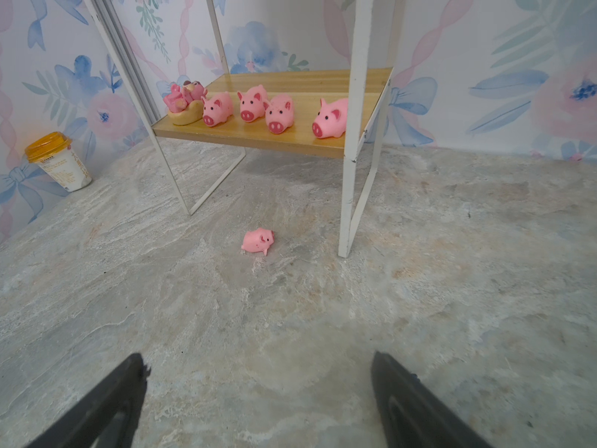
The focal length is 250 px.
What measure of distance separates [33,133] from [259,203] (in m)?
0.557

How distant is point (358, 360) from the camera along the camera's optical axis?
273 millimetres

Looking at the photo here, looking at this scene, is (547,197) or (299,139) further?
(547,197)

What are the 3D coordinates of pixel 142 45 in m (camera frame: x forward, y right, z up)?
(0.621, -0.421, 0.448)

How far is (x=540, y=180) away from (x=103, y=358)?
657mm

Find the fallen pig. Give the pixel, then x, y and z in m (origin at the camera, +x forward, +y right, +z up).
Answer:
(258, 241), at (0.360, -0.061, -0.024)

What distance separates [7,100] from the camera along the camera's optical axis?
1.444 ft

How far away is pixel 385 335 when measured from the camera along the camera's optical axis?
0.950 feet

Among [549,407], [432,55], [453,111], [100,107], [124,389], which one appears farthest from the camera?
[100,107]

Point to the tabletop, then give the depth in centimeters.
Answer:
[463,310], 30.6 centimeters

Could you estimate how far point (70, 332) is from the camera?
303mm

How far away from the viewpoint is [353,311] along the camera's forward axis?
309mm

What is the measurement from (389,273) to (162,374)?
0.297m

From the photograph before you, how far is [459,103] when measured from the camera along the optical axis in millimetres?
486

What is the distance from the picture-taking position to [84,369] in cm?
27.1

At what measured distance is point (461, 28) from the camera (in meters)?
0.425

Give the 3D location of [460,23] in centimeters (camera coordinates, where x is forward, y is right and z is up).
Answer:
(42.1, 24.0, 28.3)

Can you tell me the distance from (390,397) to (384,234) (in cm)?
31.2

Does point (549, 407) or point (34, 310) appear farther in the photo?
point (34, 310)
